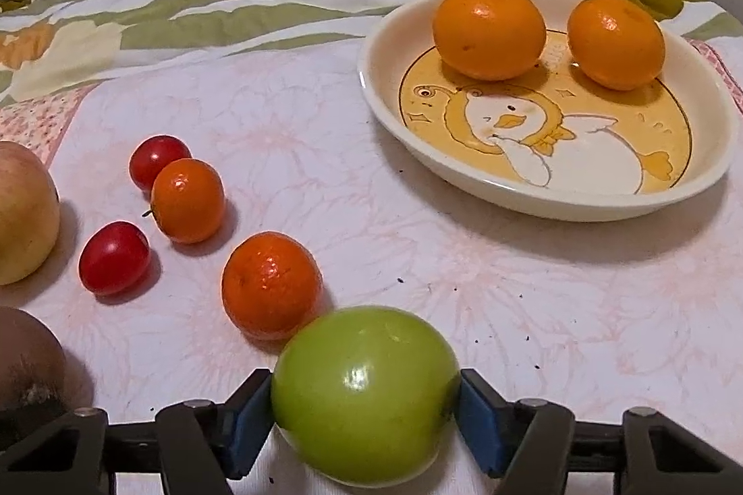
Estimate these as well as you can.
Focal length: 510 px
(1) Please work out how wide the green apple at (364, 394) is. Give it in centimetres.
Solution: About 4.7 cm.
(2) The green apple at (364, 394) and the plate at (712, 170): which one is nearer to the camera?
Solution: The green apple.
